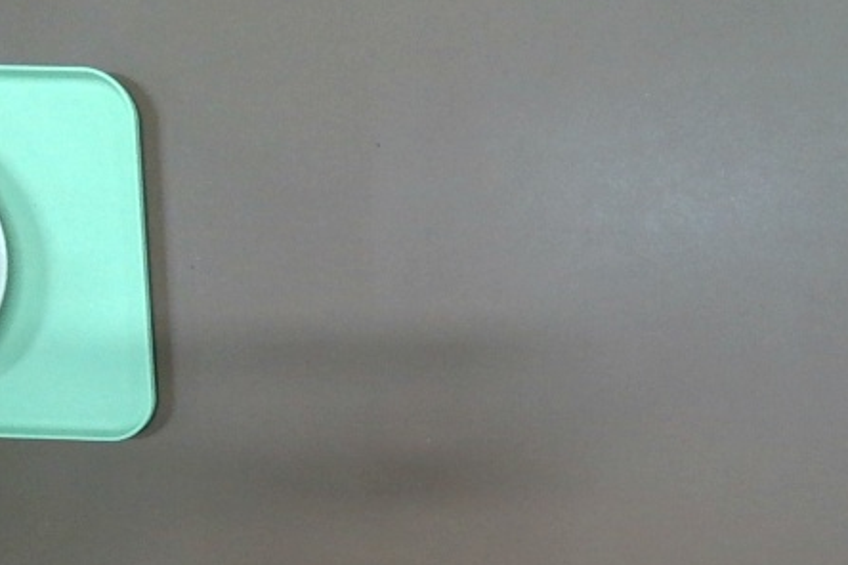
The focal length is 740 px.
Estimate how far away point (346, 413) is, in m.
0.553
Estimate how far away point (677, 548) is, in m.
0.563
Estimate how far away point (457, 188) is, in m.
0.521
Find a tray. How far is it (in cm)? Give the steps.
Pixel: (48, 134)
Edge pixels: (31, 67), (31, 436)
Size in the image = 436 - 67 = 369 px
Physical size ~ 26.7 cm
Depth = focal length * physical size / size in the image = 740 * 26.7 / 369 = 53.5 cm
